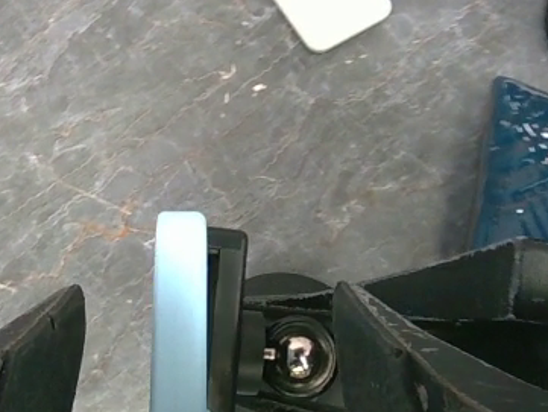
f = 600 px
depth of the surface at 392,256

38.0 cm

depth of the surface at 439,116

40.7 cm

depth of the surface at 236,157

39.6 cm

